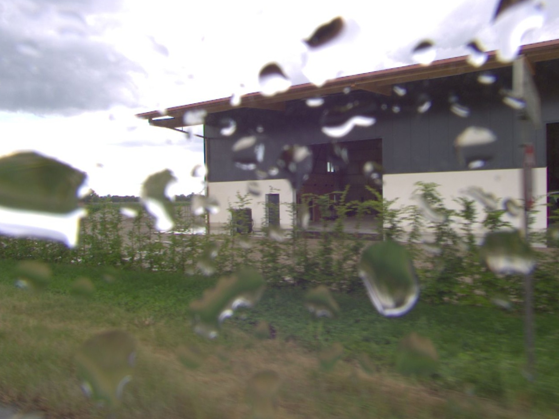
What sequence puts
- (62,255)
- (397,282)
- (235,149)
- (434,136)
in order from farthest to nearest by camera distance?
(235,149), (434,136), (62,255), (397,282)

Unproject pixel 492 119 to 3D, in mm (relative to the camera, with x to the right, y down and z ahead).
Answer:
(10461, -4268, 20865)

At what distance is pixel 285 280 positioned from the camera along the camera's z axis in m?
8.56

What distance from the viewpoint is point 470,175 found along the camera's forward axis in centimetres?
2151

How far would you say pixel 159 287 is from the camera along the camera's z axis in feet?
30.0

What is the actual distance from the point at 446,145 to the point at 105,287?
59.9 feet

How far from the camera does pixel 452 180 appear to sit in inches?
867

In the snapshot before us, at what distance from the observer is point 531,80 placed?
11.7 feet

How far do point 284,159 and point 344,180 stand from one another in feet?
74.8

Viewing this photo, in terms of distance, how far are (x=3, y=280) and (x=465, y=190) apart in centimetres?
1953

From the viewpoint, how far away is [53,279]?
1082 centimetres

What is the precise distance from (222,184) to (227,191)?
28.4 inches

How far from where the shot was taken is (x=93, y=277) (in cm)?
1057

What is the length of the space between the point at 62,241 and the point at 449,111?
18478 millimetres

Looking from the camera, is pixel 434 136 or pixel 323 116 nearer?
pixel 434 136

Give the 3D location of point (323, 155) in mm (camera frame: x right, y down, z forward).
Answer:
(4714, -5550, 46247)

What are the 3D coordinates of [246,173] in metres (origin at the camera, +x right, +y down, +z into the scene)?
(-2.19, -2.37, 29.59)

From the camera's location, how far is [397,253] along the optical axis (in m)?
7.06

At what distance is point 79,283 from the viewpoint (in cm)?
995

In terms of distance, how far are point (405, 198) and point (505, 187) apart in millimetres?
4988

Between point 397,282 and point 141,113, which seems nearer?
point 397,282

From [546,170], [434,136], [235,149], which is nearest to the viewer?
[546,170]

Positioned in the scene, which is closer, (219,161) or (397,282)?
(397,282)
